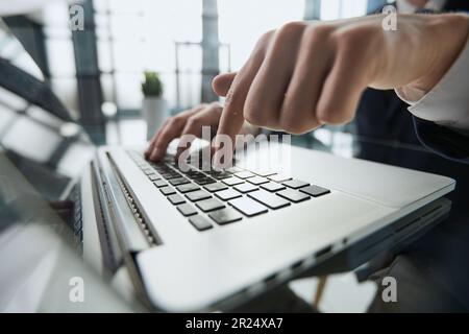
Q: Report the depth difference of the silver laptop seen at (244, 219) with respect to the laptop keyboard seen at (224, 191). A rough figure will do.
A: -2 inches.
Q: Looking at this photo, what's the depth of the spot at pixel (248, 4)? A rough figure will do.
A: 16 inches.
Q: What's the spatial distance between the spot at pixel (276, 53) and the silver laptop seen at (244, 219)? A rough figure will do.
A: 5 inches.
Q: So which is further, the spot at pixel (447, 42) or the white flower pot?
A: The white flower pot.
